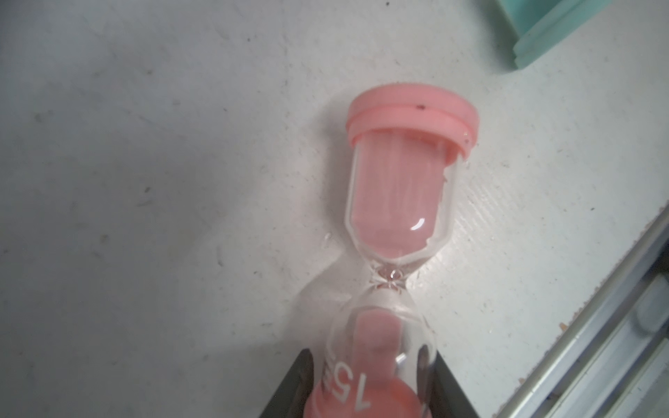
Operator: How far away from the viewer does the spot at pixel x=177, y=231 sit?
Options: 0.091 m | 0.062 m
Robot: 0.091 m
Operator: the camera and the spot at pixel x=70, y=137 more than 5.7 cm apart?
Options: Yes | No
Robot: Yes
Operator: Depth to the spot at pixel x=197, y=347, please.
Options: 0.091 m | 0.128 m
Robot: 0.091 m
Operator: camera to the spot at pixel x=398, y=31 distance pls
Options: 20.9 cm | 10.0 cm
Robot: 10.0 cm
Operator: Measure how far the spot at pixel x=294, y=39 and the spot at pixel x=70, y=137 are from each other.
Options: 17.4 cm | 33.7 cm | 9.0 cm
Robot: 9.0 cm
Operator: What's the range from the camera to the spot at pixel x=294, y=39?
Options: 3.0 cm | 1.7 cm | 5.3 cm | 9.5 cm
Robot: 9.5 cm
